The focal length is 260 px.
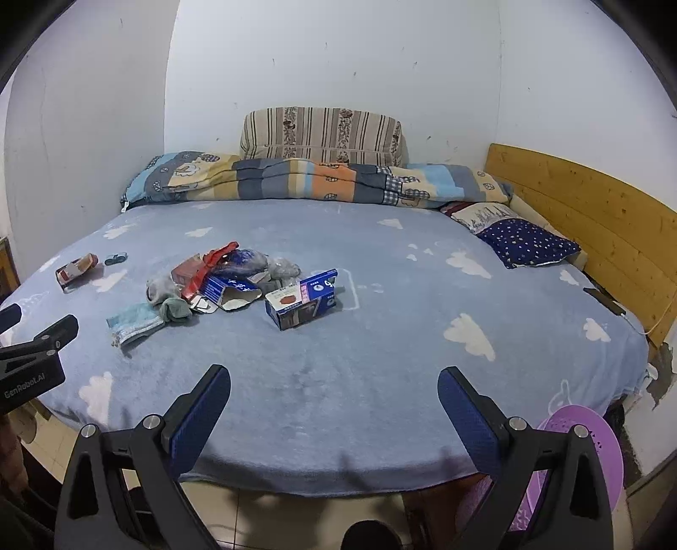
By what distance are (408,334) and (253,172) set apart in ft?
2.962

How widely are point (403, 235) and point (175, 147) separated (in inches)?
53.46

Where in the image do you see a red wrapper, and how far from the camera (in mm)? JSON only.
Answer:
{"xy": [212, 265], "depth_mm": 376}

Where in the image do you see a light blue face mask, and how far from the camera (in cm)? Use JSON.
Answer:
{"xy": [136, 320], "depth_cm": 31.1}

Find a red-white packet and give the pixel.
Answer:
[76,267]

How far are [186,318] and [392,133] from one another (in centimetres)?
116.7

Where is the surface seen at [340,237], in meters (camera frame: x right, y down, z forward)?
(0.018, -0.135, 0.649)

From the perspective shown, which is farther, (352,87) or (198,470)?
(352,87)

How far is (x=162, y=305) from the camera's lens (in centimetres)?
30.6

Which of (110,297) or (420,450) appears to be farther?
(110,297)

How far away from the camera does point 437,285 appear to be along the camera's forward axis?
0.480m

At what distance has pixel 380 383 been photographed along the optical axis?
11.14 inches

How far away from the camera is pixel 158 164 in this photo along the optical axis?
94.7 centimetres

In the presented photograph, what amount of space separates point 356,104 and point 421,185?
0.601 meters

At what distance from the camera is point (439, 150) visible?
1.215 meters

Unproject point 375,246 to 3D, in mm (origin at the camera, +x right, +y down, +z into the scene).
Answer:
(101, -107, 617)

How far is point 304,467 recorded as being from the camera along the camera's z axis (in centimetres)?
20.6

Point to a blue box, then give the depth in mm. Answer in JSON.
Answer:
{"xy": [303, 298], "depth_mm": 350}

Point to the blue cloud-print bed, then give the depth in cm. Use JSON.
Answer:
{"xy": [381, 360], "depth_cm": 31.2}

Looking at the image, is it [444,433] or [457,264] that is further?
[457,264]

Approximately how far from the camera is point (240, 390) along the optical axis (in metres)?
0.257

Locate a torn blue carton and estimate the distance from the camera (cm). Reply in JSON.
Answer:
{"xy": [231, 292], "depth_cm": 37.6}

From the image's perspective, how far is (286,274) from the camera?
1.389ft
